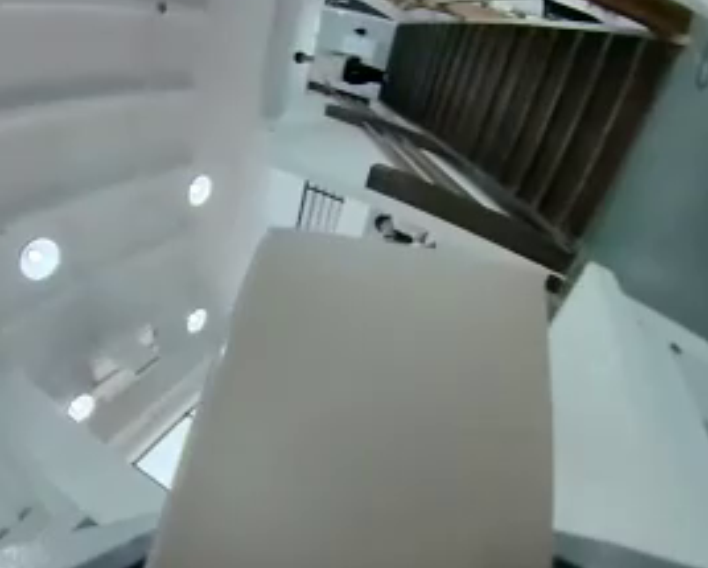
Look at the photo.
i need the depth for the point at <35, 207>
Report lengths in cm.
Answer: 499.8 cm
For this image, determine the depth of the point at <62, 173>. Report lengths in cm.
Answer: 523.9 cm
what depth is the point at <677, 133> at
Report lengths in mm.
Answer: 1408 mm
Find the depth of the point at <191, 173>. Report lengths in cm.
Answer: 791.0 cm
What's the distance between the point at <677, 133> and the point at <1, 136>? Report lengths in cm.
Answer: 675.1 cm
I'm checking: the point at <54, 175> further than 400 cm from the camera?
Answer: yes
